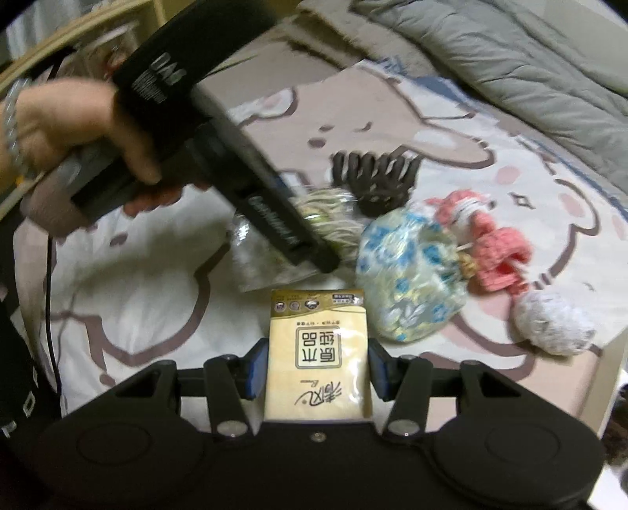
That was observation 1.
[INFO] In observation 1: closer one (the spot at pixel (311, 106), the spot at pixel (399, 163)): The spot at pixel (399, 163).
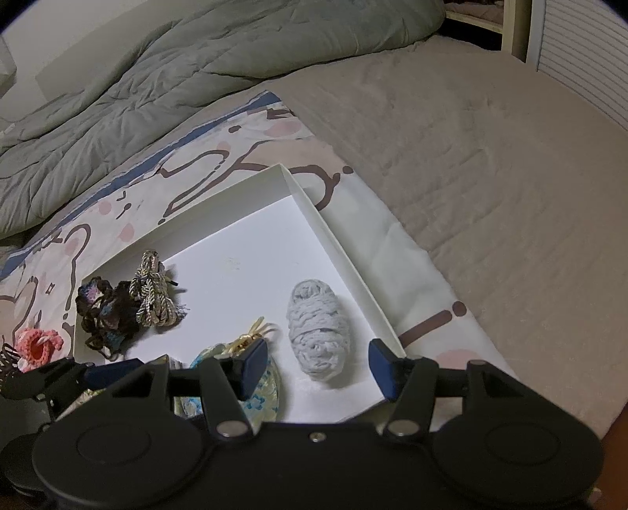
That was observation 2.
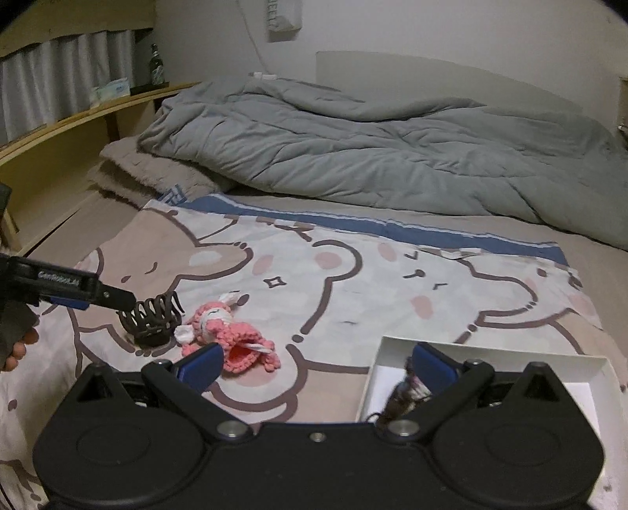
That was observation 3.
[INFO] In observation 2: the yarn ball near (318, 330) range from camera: 0.21 meters.
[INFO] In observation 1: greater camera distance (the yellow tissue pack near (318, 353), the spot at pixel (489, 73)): The spot at pixel (489, 73).
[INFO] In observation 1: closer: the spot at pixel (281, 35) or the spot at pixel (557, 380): The spot at pixel (557, 380).
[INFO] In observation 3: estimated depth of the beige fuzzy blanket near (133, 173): 0.65 meters.
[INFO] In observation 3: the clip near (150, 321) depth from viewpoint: 0.32 meters.
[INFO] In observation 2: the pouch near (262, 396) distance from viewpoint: 0.20 meters.
